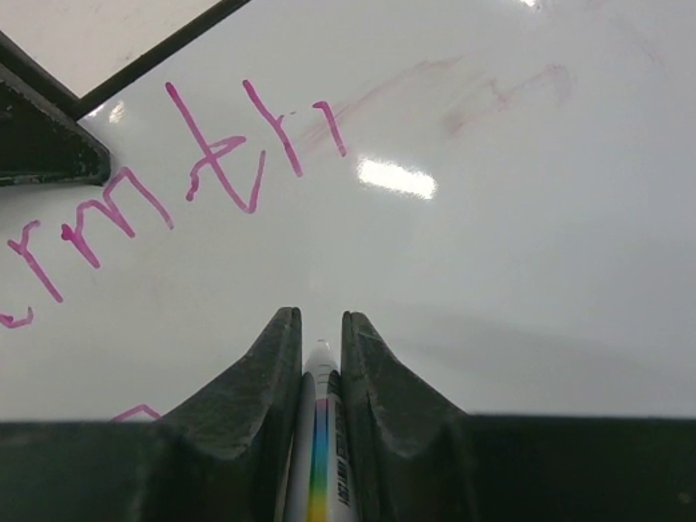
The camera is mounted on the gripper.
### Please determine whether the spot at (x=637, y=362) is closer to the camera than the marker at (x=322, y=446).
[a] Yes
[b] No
[b] No

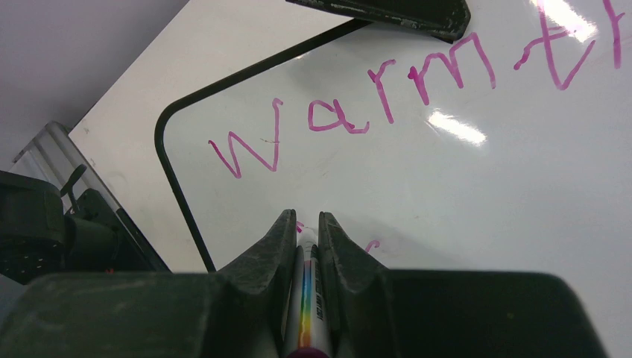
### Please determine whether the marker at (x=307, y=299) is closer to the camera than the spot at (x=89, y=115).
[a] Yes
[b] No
[a] Yes

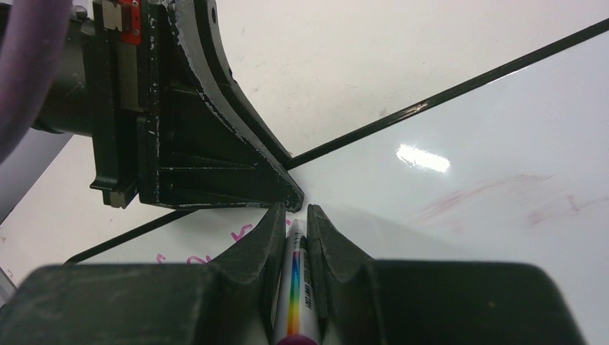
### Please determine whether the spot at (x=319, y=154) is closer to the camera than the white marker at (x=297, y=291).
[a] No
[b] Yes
[a] No

